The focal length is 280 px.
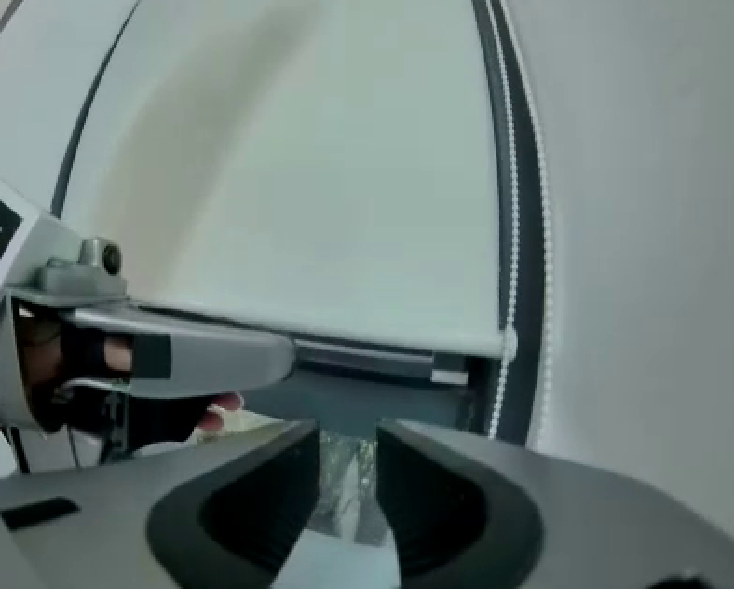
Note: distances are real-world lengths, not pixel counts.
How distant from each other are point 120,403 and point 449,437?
17.3 centimetres

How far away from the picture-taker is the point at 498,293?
0.210 meters

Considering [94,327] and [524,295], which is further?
[524,295]

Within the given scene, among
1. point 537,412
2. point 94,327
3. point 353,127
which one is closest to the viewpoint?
point 94,327

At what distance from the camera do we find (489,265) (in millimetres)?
216

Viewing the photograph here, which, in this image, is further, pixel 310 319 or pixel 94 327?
pixel 310 319

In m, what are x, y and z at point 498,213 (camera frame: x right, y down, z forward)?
(0.110, -0.067, 0.220)

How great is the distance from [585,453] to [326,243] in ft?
0.779

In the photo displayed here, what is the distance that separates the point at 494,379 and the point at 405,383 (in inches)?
3.34

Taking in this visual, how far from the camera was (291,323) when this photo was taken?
0.232 m

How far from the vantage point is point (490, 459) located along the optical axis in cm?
7.2

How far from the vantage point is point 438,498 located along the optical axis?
0.072 meters

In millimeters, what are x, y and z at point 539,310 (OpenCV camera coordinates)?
(134, 13, 202)

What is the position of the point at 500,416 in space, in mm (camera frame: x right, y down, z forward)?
(104, 95, 201)

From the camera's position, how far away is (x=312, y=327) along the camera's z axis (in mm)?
228

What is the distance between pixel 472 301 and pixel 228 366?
175 millimetres

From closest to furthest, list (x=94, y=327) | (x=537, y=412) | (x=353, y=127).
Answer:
(x=94, y=327) → (x=537, y=412) → (x=353, y=127)

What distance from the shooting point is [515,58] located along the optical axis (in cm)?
21.0

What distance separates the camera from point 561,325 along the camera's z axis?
0.578 feet

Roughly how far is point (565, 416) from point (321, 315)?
0.191 meters

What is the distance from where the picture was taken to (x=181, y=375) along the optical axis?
10.4cm

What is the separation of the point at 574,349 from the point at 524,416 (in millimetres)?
74
